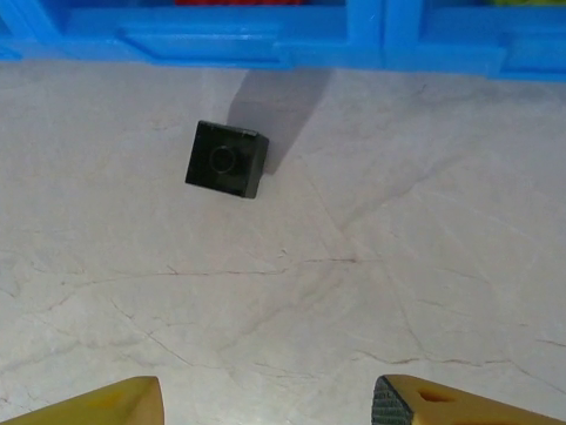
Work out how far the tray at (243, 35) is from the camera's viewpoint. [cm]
18.6
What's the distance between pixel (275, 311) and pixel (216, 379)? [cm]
5.1
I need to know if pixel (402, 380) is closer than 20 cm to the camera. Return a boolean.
True
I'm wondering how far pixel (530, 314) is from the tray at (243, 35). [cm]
17.3
